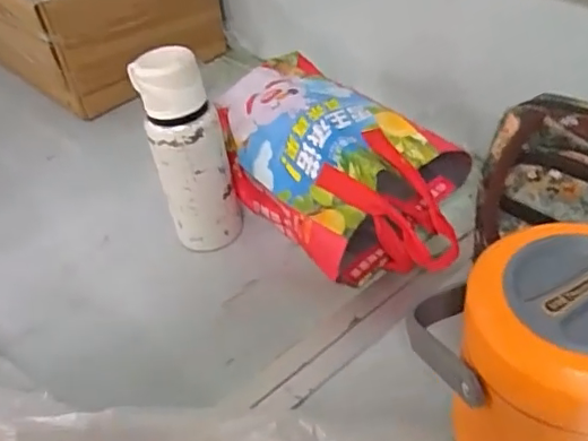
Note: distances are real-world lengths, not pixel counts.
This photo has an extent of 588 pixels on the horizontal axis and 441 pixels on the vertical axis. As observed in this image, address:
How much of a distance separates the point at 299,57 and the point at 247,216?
0.672 feet

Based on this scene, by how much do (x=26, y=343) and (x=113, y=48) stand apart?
523 mm

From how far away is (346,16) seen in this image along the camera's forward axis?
2.873ft

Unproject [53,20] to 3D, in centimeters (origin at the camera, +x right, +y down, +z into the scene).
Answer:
(-34.9, -29.0, 92.1)

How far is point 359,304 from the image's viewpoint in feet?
2.093

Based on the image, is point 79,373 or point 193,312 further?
point 193,312

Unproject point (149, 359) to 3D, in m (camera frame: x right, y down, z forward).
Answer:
(-0.143, 0.137, 0.627)

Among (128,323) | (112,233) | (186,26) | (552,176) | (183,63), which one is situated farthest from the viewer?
(186,26)

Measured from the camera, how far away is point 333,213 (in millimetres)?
618

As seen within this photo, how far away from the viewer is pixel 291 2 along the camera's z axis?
36.75 inches

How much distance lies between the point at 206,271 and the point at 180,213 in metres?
0.074

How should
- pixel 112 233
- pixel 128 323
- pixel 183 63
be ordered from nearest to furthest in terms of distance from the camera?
pixel 183 63, pixel 128 323, pixel 112 233

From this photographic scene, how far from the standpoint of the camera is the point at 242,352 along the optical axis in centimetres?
62.2

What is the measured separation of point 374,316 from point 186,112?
0.903 ft

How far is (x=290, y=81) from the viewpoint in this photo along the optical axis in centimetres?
70.8

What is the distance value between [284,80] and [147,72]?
168 mm

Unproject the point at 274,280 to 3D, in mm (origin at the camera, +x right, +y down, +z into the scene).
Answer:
(-22, 67, 693)

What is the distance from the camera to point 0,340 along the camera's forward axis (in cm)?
65.6

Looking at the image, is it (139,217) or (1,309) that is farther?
(139,217)

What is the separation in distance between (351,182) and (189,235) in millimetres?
216

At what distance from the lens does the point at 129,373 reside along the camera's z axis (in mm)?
612

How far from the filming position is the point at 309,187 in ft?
2.063

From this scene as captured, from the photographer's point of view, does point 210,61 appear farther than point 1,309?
Yes
